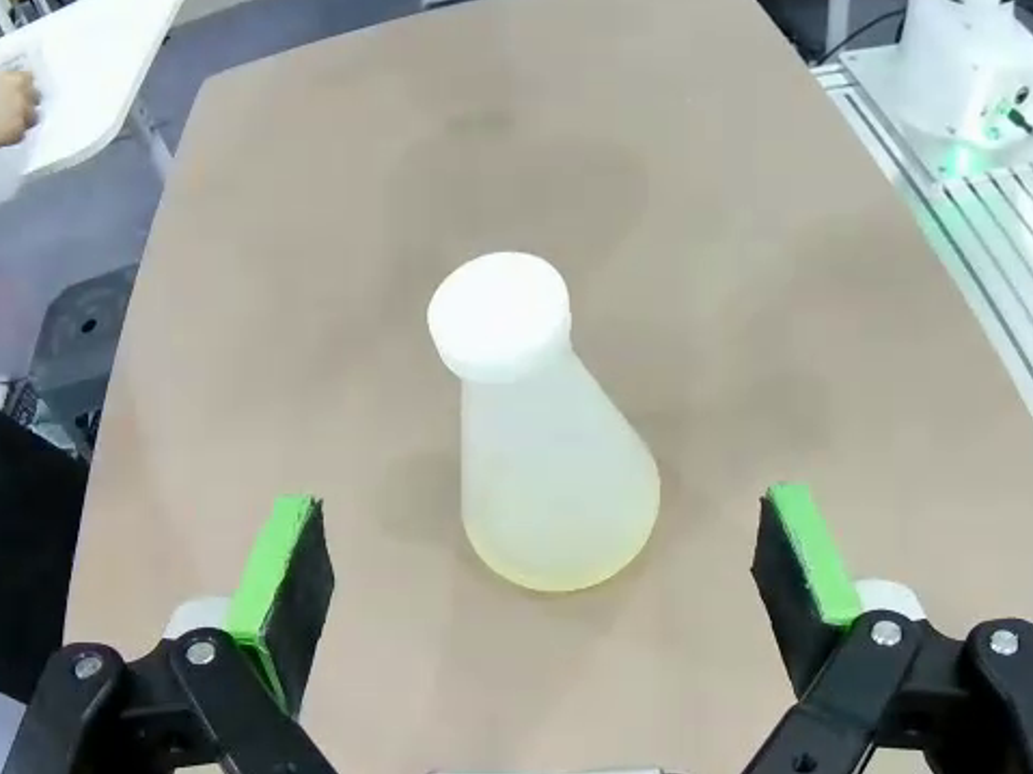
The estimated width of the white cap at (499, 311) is 5 cm.
